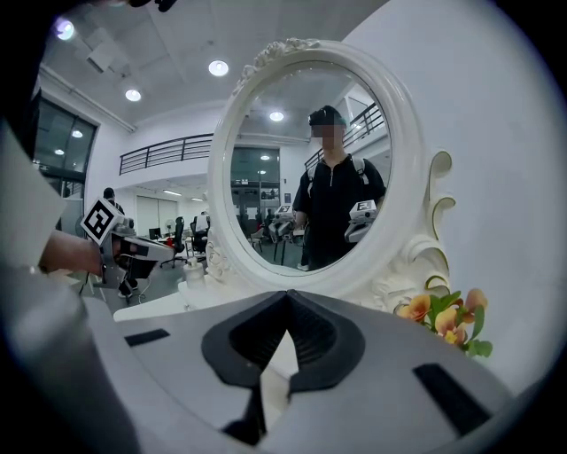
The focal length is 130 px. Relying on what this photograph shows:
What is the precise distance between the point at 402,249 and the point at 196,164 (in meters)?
4.74

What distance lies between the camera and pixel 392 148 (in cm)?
16.4

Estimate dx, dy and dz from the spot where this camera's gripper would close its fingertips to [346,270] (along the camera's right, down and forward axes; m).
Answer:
(0.101, 0.017, 0.088)

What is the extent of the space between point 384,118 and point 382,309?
0.32 metres

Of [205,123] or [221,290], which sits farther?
[205,123]

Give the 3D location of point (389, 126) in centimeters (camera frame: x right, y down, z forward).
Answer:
(16.6, -16.2, 15.6)

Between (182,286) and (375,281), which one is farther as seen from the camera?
(182,286)

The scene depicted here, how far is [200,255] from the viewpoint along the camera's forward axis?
3156 mm

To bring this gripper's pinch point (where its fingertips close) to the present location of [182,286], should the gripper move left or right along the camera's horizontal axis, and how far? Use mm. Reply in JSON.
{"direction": "left", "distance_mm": 363}

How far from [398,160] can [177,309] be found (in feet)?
2.41

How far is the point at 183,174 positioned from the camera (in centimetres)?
330.1

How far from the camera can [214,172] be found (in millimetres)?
391

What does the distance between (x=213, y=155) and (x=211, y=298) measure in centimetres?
45.5

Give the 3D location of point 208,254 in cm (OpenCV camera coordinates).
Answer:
(-29.3, 10.5, 45.6)

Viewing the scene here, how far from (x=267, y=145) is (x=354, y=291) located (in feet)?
16.04

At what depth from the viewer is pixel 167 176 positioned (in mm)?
3166

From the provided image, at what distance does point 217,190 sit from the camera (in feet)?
1.31

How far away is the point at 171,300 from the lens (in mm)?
411

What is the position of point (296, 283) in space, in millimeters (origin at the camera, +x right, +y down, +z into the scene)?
(19, 112, 250)

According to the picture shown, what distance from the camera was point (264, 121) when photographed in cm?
374.5

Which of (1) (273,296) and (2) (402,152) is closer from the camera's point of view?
(1) (273,296)

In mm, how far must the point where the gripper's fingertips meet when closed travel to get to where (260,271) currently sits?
224

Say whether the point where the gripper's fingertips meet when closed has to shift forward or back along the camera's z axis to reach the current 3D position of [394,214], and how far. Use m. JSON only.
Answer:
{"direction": "forward", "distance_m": 0.051}

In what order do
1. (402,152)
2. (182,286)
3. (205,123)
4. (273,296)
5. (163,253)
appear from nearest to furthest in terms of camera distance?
(273,296), (402,152), (163,253), (182,286), (205,123)

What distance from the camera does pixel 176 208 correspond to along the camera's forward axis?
4.17 metres

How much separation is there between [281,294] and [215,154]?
1.550 ft

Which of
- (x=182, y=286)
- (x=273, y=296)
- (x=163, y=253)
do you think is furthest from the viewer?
(x=182, y=286)
